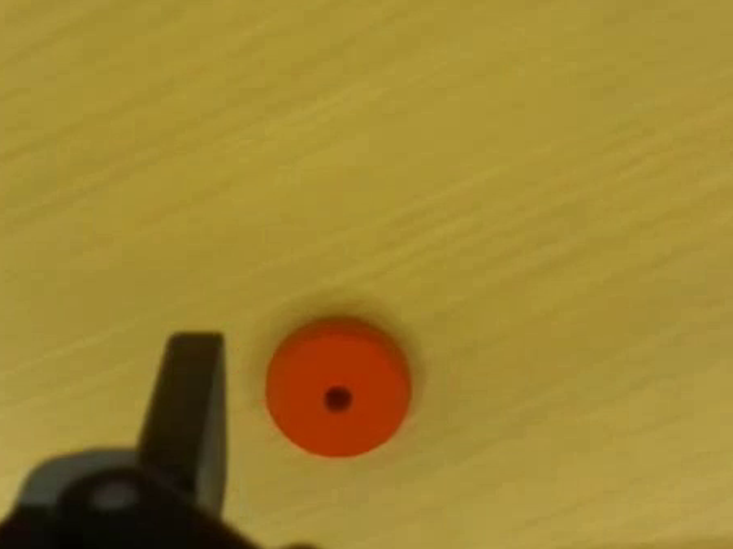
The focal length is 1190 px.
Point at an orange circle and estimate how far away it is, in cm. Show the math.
Pixel: (335, 372)
Endpoints: (267, 388), (410, 388)
Apparent size = 410 − 267 = 143 px
Real size ≈ 3.6 cm
Depth = focal length × real size ÷ apparent size = 1190 × 3.6 ÷ 143 = 30.0 cm
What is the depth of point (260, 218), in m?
0.297
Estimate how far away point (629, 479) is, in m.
0.321
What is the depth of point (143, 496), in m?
0.115
